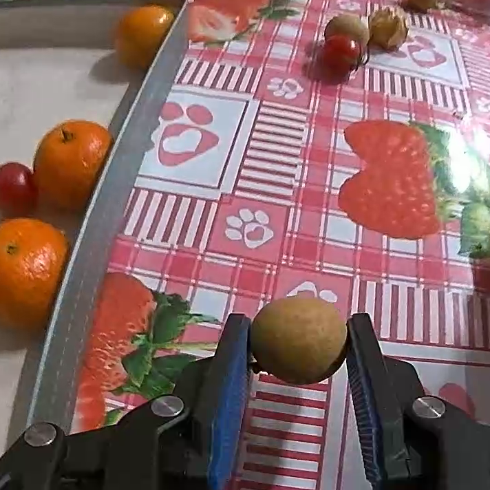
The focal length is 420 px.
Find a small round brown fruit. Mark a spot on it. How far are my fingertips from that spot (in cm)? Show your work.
Where the fingertips would meet: pixel (297, 327), depth ≈ 13.1 cm
Small round brown fruit: pixel (299, 339), depth ≈ 10.2 cm
Ahead = object depth - fingertip depth = 10.2 - 13.1 = -2.9 cm
Right of the fingertips ≈ 0.1 cm
Down from the fingertips ≈ -0.4 cm
Straight-line distance = √(ahead² + right² + down²) = √((-2.9)² + 0.1² + (-0.4)²) = 2.9 cm
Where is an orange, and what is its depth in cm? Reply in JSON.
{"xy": [22, 272], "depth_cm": 11.4}
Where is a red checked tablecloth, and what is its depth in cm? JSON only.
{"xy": [433, 105], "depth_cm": 23.9}
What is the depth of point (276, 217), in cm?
18.0
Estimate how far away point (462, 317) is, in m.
0.162
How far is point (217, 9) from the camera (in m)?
0.276
